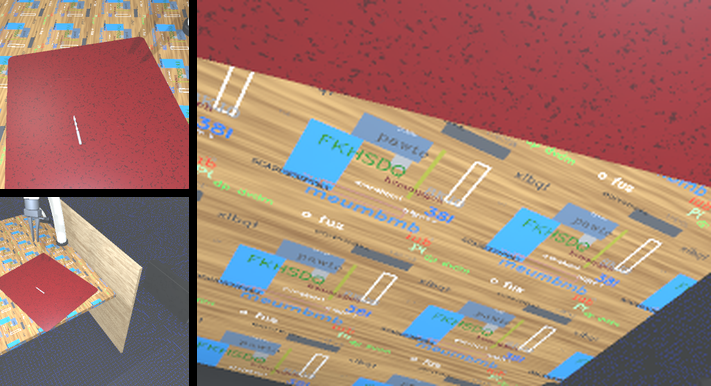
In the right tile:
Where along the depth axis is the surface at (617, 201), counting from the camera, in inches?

20.0 in or so.

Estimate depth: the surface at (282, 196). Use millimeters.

Looks like 546 mm.

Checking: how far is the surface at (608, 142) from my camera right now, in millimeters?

Somewhere near 461 mm.

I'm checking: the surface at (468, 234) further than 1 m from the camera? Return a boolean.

False

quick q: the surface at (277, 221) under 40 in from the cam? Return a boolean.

True

